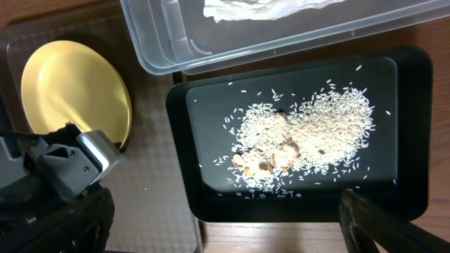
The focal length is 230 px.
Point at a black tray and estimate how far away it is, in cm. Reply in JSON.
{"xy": [394, 74], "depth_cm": 24.7}
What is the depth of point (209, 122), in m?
0.309
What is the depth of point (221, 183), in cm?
32.9
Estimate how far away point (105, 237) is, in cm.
9.0
